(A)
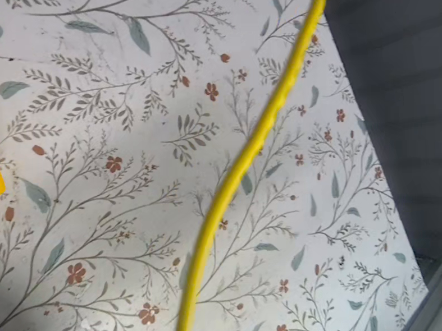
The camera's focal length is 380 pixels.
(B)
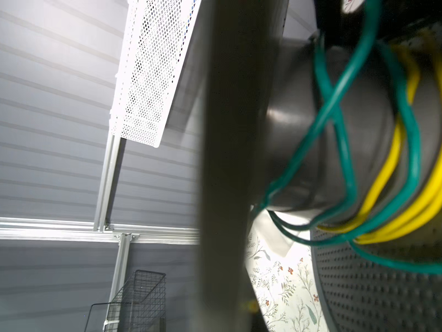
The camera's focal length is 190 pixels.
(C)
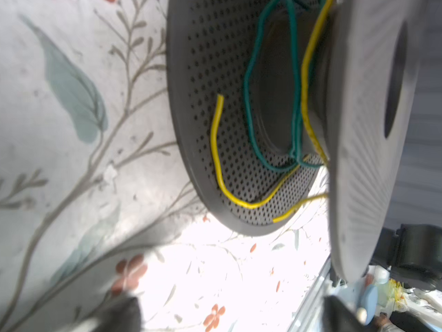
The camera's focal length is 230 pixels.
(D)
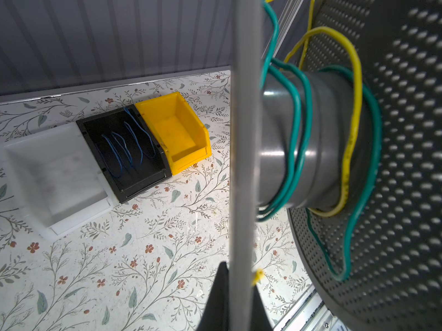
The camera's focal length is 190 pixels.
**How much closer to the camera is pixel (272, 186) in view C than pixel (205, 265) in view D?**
9.9 inches

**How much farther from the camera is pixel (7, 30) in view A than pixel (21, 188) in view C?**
7.9 inches

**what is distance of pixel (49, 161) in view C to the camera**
2.7 inches

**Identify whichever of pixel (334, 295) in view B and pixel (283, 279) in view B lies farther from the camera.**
pixel (283, 279) in view B

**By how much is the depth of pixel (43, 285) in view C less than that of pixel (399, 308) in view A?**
18.9 inches

